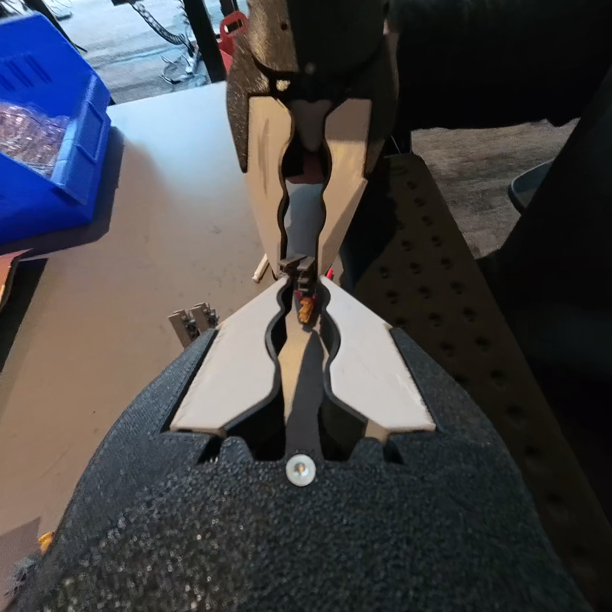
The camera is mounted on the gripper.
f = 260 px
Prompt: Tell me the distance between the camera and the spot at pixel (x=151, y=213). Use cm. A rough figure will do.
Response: roughly 28cm

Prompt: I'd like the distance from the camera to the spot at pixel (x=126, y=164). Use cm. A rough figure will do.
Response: roughly 32cm

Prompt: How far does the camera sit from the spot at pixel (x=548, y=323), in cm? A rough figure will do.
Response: roughly 20cm

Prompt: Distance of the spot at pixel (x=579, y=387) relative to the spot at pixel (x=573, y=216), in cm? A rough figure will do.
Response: roughly 12cm

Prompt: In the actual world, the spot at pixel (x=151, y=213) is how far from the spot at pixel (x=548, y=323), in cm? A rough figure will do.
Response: roughly 38cm

